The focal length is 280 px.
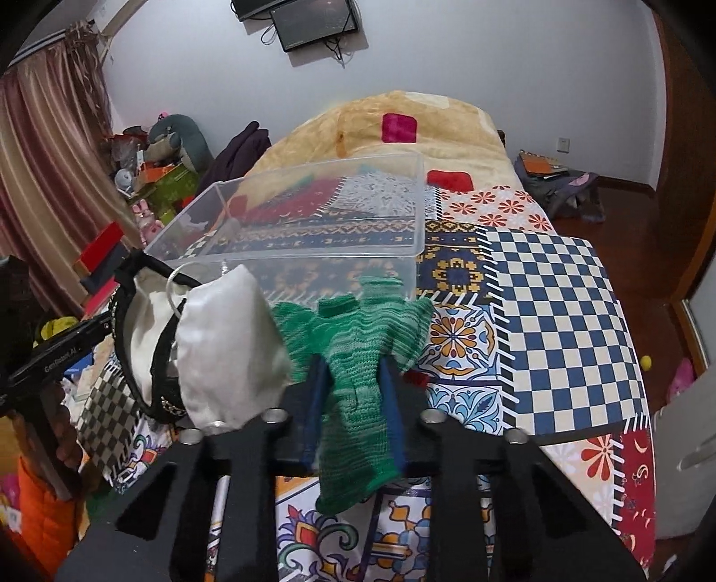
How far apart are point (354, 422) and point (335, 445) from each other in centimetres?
1.2

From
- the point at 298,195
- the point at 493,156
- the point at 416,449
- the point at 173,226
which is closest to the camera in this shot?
the point at 416,449

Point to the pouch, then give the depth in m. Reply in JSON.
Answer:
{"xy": [224, 349], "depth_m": 0.114}

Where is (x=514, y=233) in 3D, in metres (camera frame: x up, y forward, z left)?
(0.064, 0.237, -0.165)

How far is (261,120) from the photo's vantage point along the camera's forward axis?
4.393 ft

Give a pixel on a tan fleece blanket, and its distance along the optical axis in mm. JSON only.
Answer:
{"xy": [438, 120], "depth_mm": 556}

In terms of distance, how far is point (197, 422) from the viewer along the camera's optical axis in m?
0.120

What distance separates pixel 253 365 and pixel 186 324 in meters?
0.040

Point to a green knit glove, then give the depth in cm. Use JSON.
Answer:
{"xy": [358, 349], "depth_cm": 11.1}

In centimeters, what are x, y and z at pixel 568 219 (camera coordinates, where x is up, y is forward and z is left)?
(37.3, 98.6, -105.1)

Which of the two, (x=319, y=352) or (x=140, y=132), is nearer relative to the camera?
(x=319, y=352)

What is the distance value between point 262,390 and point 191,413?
0.047 metres

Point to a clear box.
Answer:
(313, 224)

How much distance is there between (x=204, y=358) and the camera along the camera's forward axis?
0.369ft

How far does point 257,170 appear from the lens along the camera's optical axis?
71.8 centimetres

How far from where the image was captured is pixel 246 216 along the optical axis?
13.36 inches

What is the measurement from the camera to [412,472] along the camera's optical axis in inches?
2.39

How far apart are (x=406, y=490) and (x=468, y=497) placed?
0.298 ft

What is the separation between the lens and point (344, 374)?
10.7 cm

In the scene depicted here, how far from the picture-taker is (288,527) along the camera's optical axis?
0.111m

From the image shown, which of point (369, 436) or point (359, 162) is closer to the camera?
point (369, 436)
